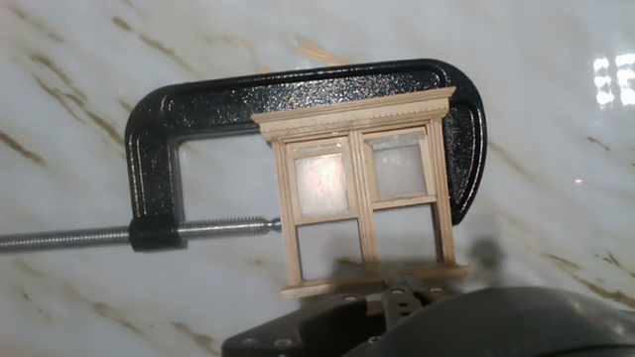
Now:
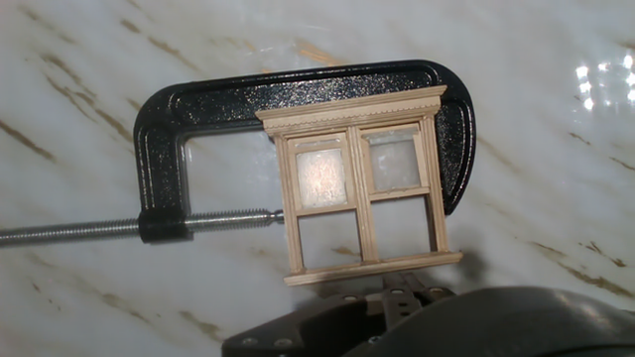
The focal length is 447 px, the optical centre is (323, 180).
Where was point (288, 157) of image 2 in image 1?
[286, 162]
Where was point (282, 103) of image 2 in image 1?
[280, 105]
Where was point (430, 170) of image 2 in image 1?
[437, 177]
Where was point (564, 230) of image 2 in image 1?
[580, 241]
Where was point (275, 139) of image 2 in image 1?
[272, 143]
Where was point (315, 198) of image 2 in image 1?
[314, 207]
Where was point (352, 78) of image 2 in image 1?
[355, 79]
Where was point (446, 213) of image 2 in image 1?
[454, 223]
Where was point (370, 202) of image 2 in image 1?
[373, 211]
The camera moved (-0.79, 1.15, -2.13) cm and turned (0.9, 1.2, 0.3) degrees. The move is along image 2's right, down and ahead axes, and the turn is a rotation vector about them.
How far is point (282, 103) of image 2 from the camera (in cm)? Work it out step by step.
Match in image 1: (280, 105)
Lens distortion: small
With the camera's turn undone = (280, 105) rotated by (-0.9, -1.2, -0.3) degrees = (270, 112)
Parallax in x = 270 - 282 = -12 px
Pixels from centre = 270 - 323 = -53 px
Depth = (focal length · move right - pixels from centre · move ahead) / parallax = (447 · (-0.79) - (-53) · (-2.13)) / (-12) = (-353.13 - 112.89) / (-12) = -466.02 / (-12) = 38.8 cm
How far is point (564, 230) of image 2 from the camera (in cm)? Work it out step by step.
Match in image 1: (580, 241)
Lens distortion: small
With the camera's turn undone = (580, 241) rotated by (-0.9, -1.2, -0.3) degrees = (569, 246)
Parallax in y = 246 - 230 = 16 px
Pixels from centre = 246 - 180 = 66 px
Depth = (focal length · move down - pixels from centre · move ahead) / parallax = (447 · 1.15 - 66 · (-2.13)) / 16 = (514.05 - (-140.58)) / 16 = 654.63 / 16 = 40.9 cm
